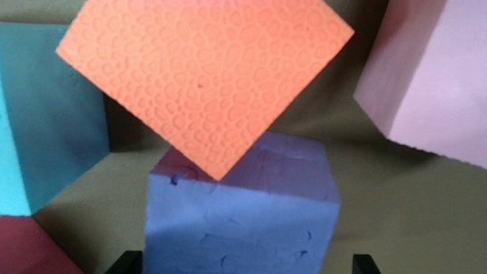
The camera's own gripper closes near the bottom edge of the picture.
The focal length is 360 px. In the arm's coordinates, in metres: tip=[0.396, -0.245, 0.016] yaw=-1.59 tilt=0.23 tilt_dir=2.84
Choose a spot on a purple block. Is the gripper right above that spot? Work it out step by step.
Purple block: pixel (234, 253)
Where the gripper would land: (248, 272)
Gap right in the picture: about 0.001 m
Gap up in the picture: about 0.036 m
Picture right, in the arm's axes = (cos(yaw), sin(yaw)) = (cos(-1.59), sin(-1.59)) = (-0.019, -1.000)
Picture up, in the arm's axes = (-sin(yaw), cos(yaw)) = (1.000, -0.019)
Move = gap right * picture right + gap up * picture up = 0.001 * (-0.019, -1.000) + 0.036 * (1.000, -0.019) = (0.036, -0.002) m
New position = tip + move = (0.396, -0.245) + (0.036, -0.002) = (0.432, -0.247) m
Length of the move = sqrt(0.036^2 + (-0.002)^2) = 0.036 m
Lined up (within 0.02 m)? 0.036 >= 0.02, so no
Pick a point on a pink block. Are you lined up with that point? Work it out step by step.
Pink block: pixel (460, 83)
Where the gripper would land: (248, 272)
Gap right in the picture: about 0.065 m
Gap up in the picture: about 0.094 m
Picture right, in the arm's axes = (cos(yaw), sin(yaw)) = (cos(-1.59), sin(-1.59)) = (-0.019, -1.000)
Picture up, in the arm's axes = (-sin(yaw), cos(yaw)) = (1.000, -0.019)
Move = gap right * picture right + gap up * picture up = 0.065 * (-0.019, -1.000) + 0.094 * (1.000, -0.019) = (0.093, -0.067) m
New position = tip + move = (0.396, -0.245) + (0.093, -0.067) = (0.489, -0.312) m
Length of the move = sqrt(0.093^2 + (-0.067)^2) = 0.115 m
Lined up (within 0.02 m)? 0.115 >= 0.02, so no
